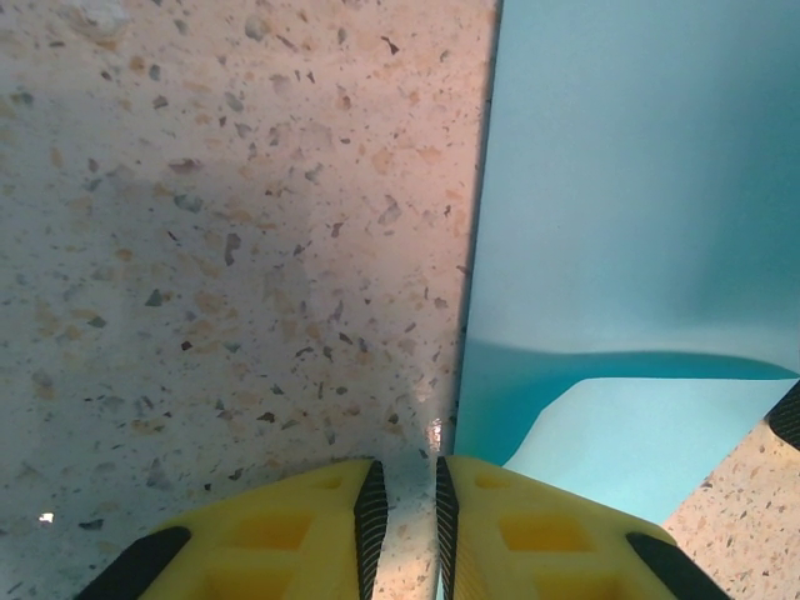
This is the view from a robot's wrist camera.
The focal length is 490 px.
Relative to my fingers, the blue paper at column 634, row 324 is on my right.
The blue paper at column 634, row 324 appears at a camera distance of 111mm.
The up/down move of the end effector in its own frame that lines it up with the blue paper at column 634, row 324 is 17mm up.
